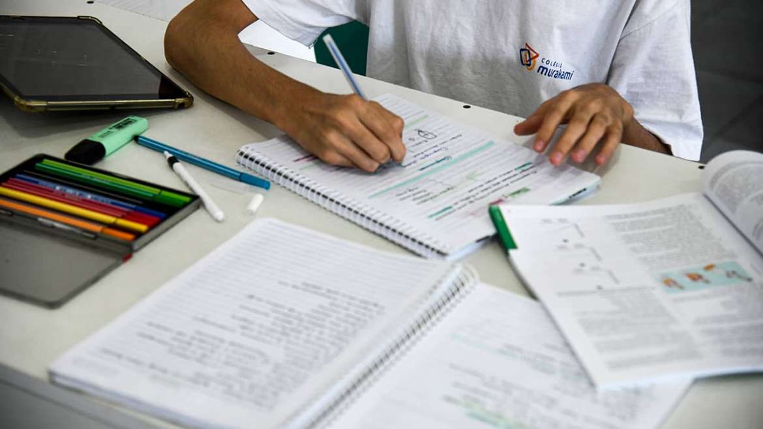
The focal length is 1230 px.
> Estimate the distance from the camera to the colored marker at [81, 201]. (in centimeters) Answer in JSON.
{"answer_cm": 91.1}
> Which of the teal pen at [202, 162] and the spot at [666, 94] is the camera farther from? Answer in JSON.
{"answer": "spot at [666, 94]"}
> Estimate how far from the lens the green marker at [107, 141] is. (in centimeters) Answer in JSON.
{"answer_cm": 99.3}
